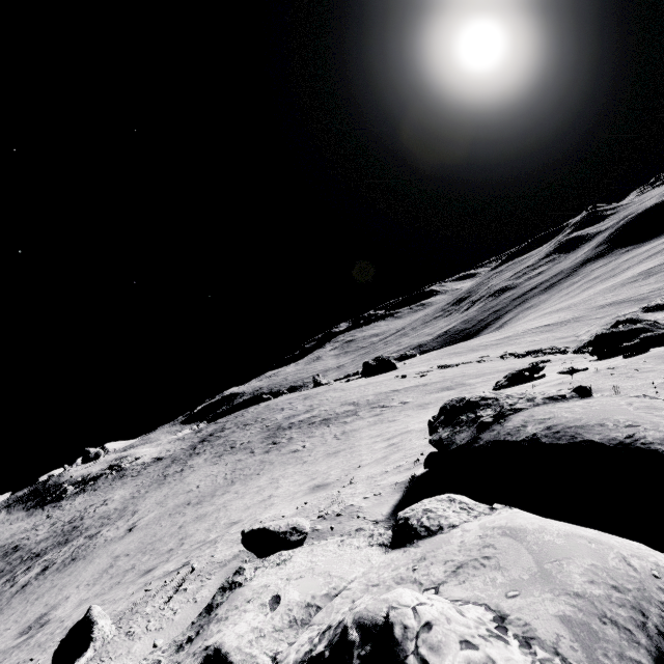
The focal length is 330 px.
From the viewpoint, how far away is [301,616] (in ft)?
3.84

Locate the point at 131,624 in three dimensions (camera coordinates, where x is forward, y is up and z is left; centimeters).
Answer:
(309, -272, 187)

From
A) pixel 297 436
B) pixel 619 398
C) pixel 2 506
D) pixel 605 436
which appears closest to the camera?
pixel 605 436

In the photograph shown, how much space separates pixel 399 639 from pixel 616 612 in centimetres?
60

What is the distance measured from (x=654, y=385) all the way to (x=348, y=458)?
21.9ft

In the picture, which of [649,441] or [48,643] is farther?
[48,643]

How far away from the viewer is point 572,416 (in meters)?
2.38

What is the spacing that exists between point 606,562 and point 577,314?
60893mm

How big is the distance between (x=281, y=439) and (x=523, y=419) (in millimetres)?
20659

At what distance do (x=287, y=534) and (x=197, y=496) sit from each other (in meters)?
15.9

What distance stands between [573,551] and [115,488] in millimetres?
50423

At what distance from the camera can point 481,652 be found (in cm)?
77

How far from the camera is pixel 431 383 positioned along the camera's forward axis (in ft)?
74.8

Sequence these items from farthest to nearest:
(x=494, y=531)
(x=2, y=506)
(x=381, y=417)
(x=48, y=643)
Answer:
(x=2, y=506)
(x=381, y=417)
(x=48, y=643)
(x=494, y=531)

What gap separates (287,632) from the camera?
3.62ft

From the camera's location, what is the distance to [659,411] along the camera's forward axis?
7.06 ft

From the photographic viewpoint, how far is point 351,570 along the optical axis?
4.56 ft

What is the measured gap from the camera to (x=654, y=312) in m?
29.7

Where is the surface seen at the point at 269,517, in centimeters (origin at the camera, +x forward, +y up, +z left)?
(582, -325, 110)

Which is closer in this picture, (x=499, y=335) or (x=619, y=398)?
(x=619, y=398)

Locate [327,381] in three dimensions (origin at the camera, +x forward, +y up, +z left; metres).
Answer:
(62.06, -9.21, 0.87)

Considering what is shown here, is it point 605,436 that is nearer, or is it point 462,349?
point 605,436

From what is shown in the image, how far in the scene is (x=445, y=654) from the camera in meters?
0.76
